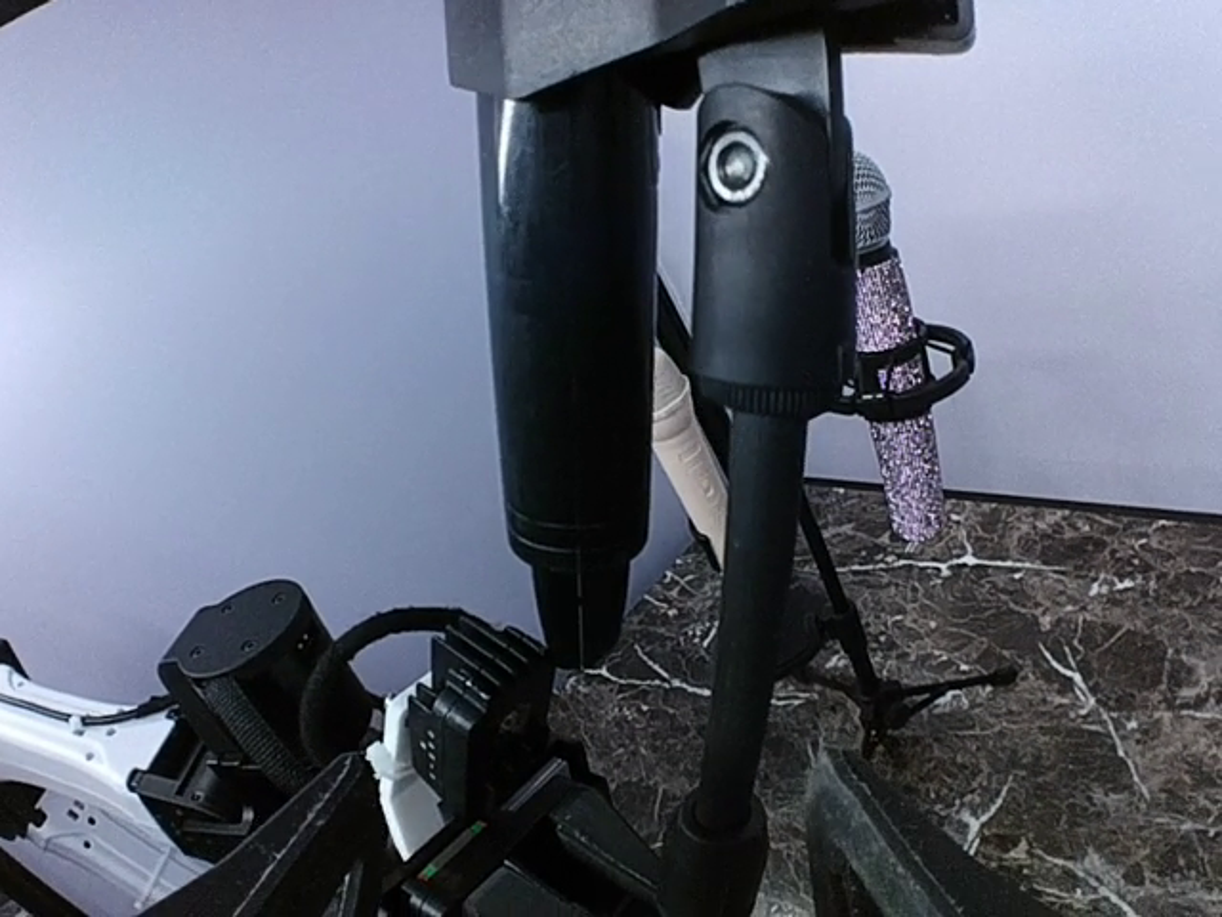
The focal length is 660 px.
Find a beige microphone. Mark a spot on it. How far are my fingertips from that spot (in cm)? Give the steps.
Where the fingertips would meet: at (595, 792), depth ~ 9.4 cm
Beige microphone: at (680, 444), depth ~ 44.0 cm
Forward = object depth - fingertip depth = 44.0 - 9.4 = 34.6 cm
Right of the fingertips ~ 5.8 cm
Down from the fingertips ~ -6.3 cm
Total distance = sqrt(forward**2 + right**2 + down**2) = sqrt(34.6**2 + 5.8**2 + (-6.3)**2) = 35.6 cm
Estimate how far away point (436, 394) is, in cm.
67.4
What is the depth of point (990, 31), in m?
0.359
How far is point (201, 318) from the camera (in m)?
0.525
